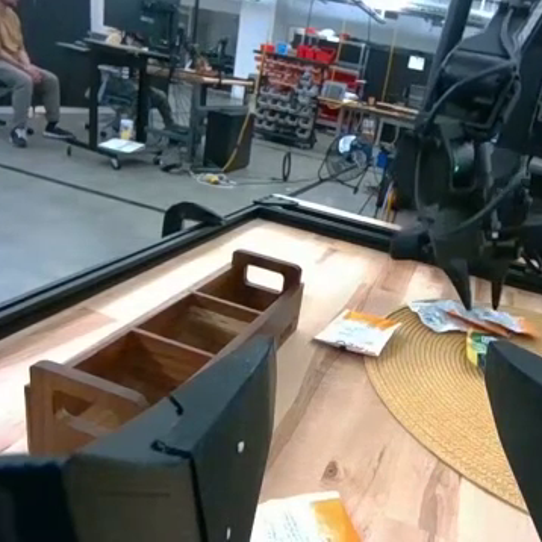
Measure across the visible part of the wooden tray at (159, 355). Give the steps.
True span ≈ 26.2 cm
Edge pixels: (27, 416), (300, 276)
Span in pixels = √((300 - 27)² + (416 - 276)²) = 307 px
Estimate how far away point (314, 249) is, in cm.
76.3
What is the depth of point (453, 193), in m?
0.47
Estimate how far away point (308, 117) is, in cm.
456.3
